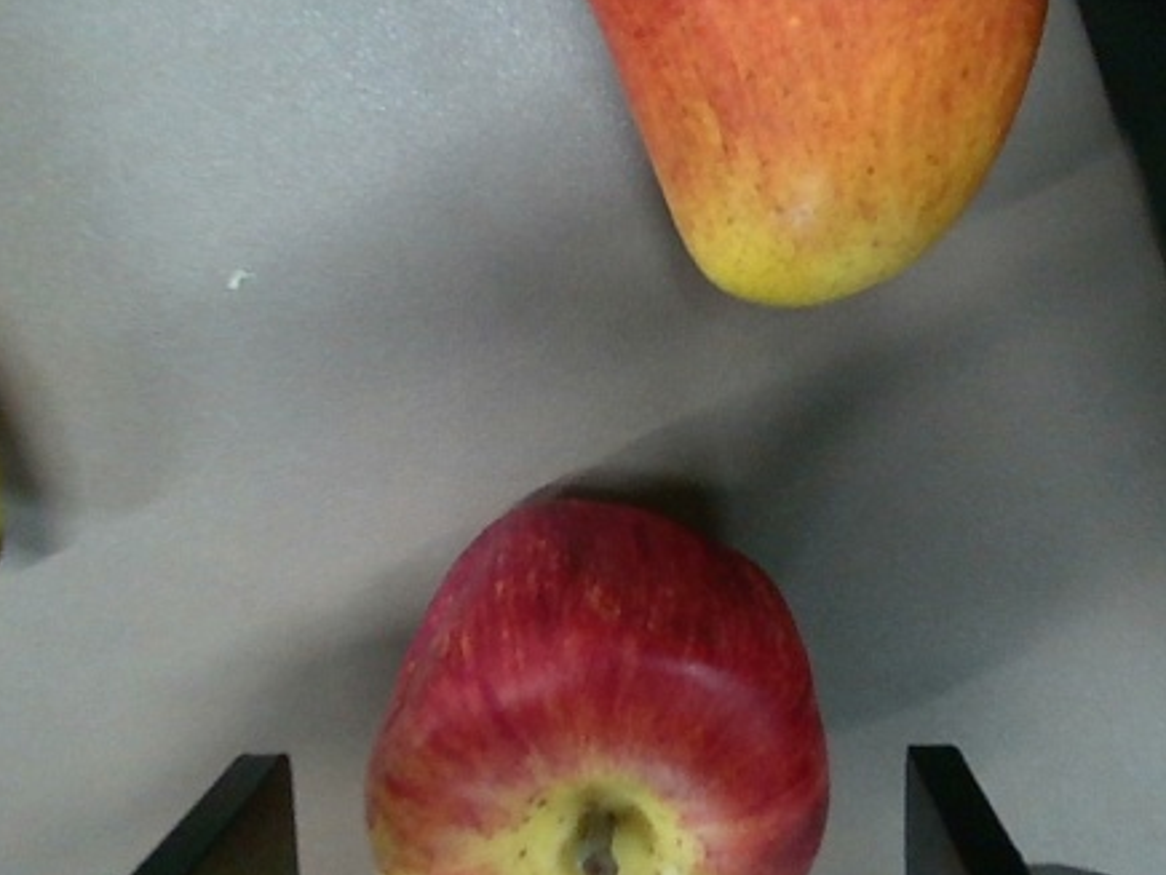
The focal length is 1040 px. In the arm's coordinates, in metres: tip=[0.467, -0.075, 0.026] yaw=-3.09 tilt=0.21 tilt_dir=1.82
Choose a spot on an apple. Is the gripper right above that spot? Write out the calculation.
Apple: at (600, 769)
Where the gripper would land: (606, 772)
Error right in the picture ≈ 0.000 m
Error up in the picture ≈ 0.019 m
Picture right, in the arm's axes = (cos(yaw), sin(yaw)) = (cos(-3.09), sin(-3.09)) = (-0.999, -0.052)
Picture up, in the arm's axes = (-sin(yaw), cos(yaw)) = (0.052, -0.999)
Move = error right × picture right + error up × picture up = 0.000 × (-0.999, -0.052) + 0.019 × (0.052, -0.999) = (0.001, -0.019) m
Goal = tip + move = (0.467, -0.075) + (0.001, -0.019) = (0.468, -0.094) m
Length of the move = √(0.001² + (-0.019)²) = 0.019 m
Lined up (within 0.02 m)? 0.019 < 0.02, so yes
